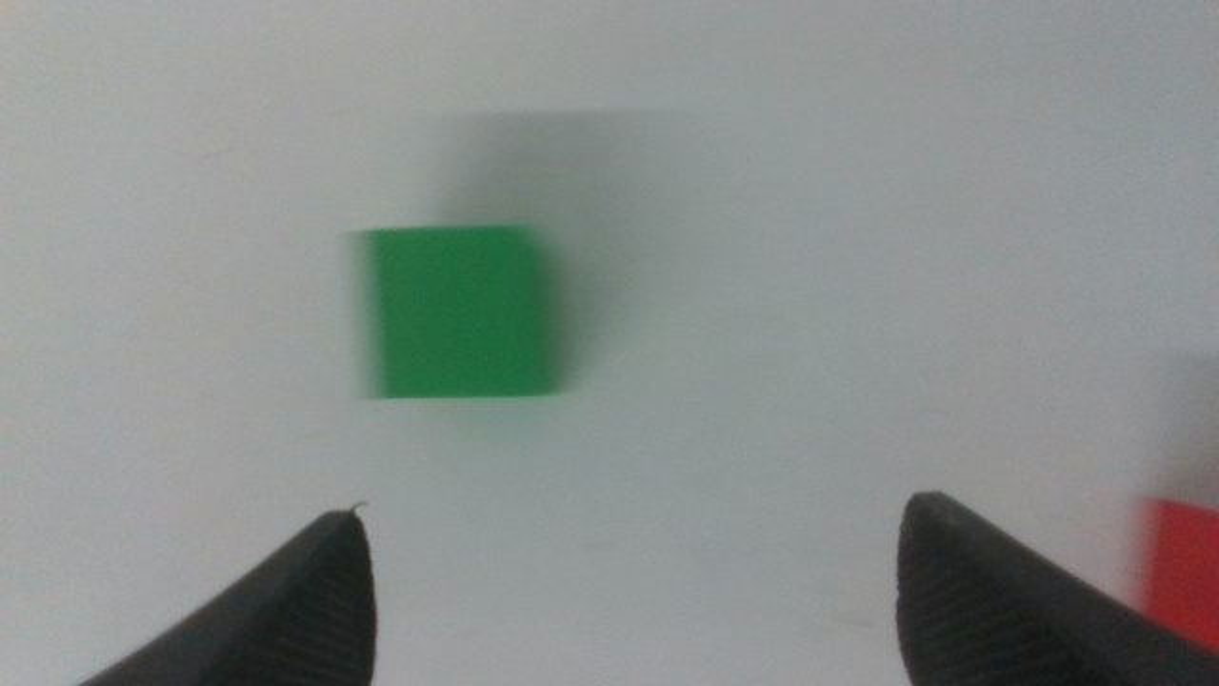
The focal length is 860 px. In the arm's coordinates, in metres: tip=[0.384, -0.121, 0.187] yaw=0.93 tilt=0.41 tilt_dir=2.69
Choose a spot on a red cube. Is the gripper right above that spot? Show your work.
Red cube: at (1179, 570)
Where the gripper would land: (673, 440)
Gap right in the picture ≈ 0.150 m
Gap up in the picture ≈ -0.044 m
Picture right, in the arm's axes = (cos(yaw), sin(yaw)) = (cos(0.93), sin(0.93)) = (0.598, 0.802)
Picture up, in the arm's axes = (-sin(yaw), cos(yaw)) = (-0.802, 0.598)
Move = gap right × picture right + gap up × picture up = 0.150 × (0.598, 0.802) + (-0.044) × (-0.802, 0.598) = (0.125, 0.094) m
Goal = tip + move = (0.384, -0.121) + (0.125, 0.094) = (0.509, -0.027) m
Distance to move = √(0.125² + 0.094²) = 0.156 m
Lined up (within 0.02 m)? 0.156 ≥ 0.02, so no
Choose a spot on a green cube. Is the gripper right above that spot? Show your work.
Green cube: at (461, 311)
Where the gripper would land: (673, 440)
Gap right in the picture ≈ -0.056 m
Gap up in the picture ≈ 0.043 m
Picture right, in the arm's axes = (cos(yaw), sin(yaw)) = (cos(0.93), sin(0.93)) = (0.598, 0.802)
Picture up, in the arm's axes = (-sin(yaw), cos(yaw)) = (-0.802, 0.598)
Move = gap right × picture right + gap up × picture up = -0.056 × (0.598, 0.802) + 0.043 × (-0.802, 0.598) = (-0.068, -0.019) m
Goal = tip + move = (0.384, -0.121) + (-0.068, -0.019) = (0.316, -0.140) m
Distance to move = √((-0.068)² + (-0.019)²) = 0.071 m
Lined up (within 0.02 m)? 0.071 ≥ 0.02, so no
